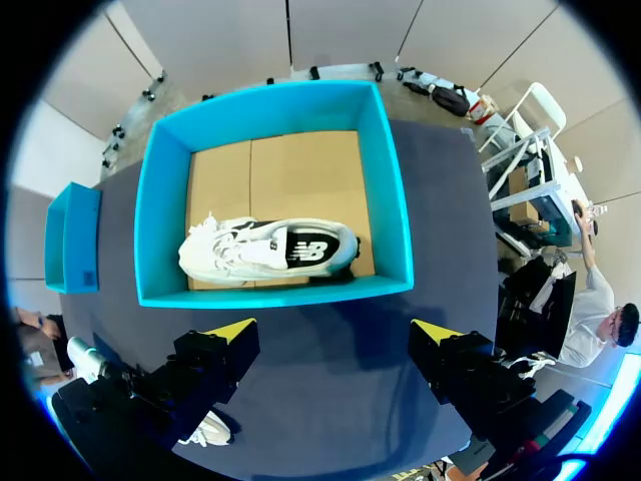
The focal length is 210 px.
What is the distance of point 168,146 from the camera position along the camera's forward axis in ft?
0.858

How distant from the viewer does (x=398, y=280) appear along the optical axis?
261mm

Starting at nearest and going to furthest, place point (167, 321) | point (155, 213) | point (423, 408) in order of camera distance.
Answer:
point (155, 213) < point (167, 321) < point (423, 408)

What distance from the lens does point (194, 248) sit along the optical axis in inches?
10.34

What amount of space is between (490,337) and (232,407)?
2.046ft

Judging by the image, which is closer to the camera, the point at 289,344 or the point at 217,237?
the point at 217,237

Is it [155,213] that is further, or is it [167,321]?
[167,321]

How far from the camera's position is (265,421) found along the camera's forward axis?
325 mm

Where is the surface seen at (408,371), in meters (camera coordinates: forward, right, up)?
(0.357, 0.150, -0.254)

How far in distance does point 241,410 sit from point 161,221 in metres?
0.411

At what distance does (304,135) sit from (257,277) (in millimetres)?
281

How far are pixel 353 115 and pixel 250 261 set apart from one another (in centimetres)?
30.0

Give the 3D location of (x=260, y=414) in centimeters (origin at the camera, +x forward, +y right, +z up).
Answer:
(32.6, -15.8, -36.0)

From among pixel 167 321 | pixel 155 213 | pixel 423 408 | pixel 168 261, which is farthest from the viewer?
pixel 423 408

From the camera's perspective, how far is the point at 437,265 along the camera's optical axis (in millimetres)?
377

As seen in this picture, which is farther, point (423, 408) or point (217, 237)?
point (423, 408)

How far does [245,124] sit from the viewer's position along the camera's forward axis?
1.008 feet

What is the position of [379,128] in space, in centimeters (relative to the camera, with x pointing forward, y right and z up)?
(25.9, 6.3, 16.5)

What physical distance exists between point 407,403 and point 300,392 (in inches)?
9.25

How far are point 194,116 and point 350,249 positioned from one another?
330 millimetres

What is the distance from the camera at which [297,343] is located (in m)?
0.346

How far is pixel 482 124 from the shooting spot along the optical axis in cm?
134.4

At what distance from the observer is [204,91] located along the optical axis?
3.287 ft
